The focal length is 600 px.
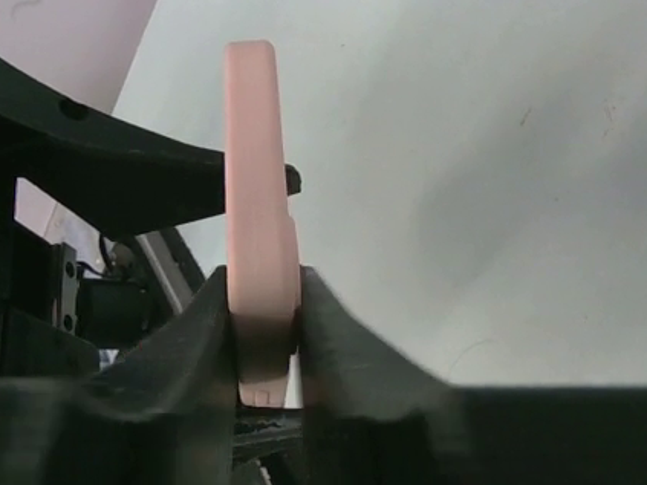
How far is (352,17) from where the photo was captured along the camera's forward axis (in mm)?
398

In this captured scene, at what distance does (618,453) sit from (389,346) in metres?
0.06

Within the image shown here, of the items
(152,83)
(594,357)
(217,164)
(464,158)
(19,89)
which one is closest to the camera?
(19,89)

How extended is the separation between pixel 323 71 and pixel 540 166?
7.12 inches

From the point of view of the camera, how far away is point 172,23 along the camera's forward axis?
1.971ft

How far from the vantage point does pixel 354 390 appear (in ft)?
0.25

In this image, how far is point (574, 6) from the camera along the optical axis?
28.7 cm

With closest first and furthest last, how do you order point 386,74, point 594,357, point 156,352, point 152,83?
point 156,352
point 594,357
point 386,74
point 152,83

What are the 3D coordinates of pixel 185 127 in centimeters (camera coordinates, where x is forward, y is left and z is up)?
(55.1, 13.0, 10.8)

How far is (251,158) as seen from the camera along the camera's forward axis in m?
0.12

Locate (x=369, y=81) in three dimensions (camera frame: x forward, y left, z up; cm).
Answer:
(38.0, -2.9, 10.3)

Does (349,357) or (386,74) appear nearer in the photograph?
(349,357)

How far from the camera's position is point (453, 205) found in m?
0.33

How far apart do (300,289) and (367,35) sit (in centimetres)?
30.2

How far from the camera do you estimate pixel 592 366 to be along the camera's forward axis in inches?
10.45

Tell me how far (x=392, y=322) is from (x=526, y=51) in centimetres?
16.0

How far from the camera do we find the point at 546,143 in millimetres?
290

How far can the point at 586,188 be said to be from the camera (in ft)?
0.90

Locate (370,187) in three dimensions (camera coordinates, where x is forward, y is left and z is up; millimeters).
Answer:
(369, -28, 34)

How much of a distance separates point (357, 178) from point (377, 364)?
29.9cm

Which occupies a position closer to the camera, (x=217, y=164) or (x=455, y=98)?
(x=217, y=164)

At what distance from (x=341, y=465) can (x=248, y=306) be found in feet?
0.21
